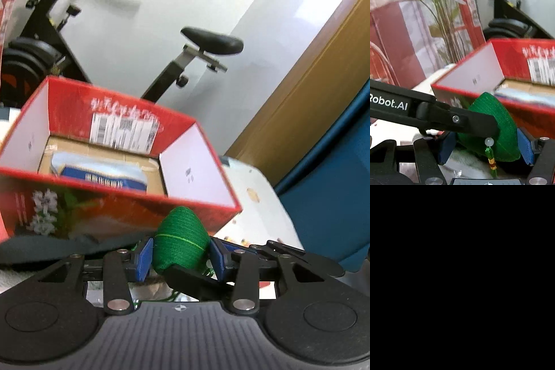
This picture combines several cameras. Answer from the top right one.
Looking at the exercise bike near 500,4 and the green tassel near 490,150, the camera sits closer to the green tassel.
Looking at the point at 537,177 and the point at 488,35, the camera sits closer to the point at 537,177.
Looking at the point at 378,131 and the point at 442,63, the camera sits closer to the point at 378,131.
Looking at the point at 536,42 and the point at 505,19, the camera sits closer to the point at 536,42.
